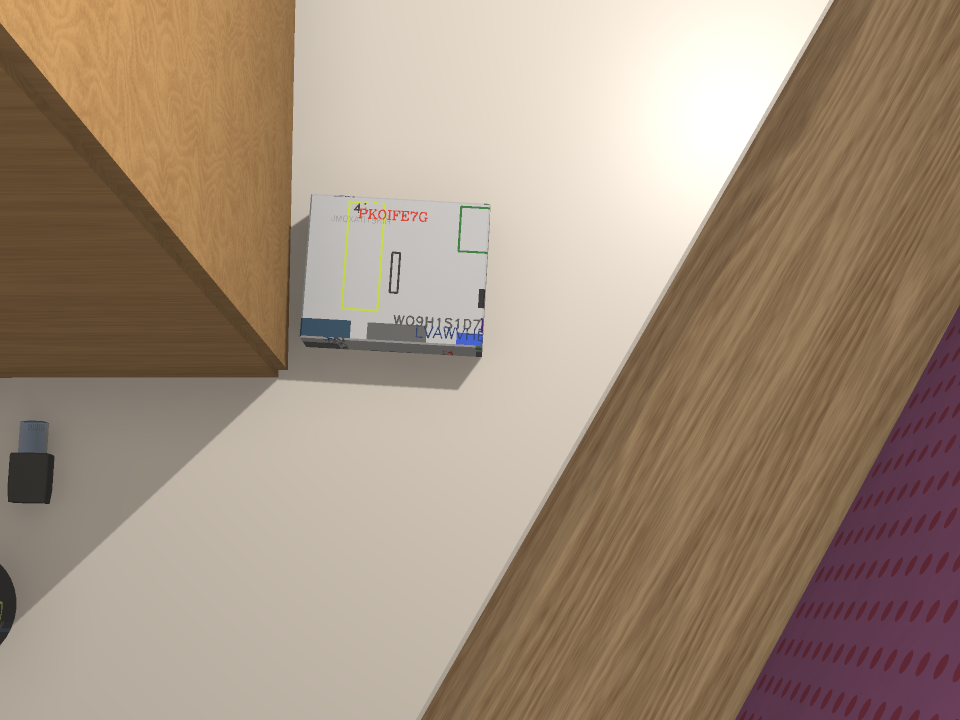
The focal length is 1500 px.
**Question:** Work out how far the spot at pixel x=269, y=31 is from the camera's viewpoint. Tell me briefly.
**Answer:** Close to 650 millimeters.

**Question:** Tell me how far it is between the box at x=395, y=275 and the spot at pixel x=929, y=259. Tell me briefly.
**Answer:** Around 932 millimeters, point to point.

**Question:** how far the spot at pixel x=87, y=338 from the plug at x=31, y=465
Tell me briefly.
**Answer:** 113 millimeters or so.

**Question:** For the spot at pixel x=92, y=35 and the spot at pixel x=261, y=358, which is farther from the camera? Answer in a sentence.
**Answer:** The spot at pixel x=261, y=358, it's more distant.

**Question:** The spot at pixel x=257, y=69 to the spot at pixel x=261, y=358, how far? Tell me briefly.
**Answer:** Just about 125 millimeters.

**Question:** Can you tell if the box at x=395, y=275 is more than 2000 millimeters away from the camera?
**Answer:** No

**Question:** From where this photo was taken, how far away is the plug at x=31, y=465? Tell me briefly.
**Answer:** Looks like 691 millimeters.

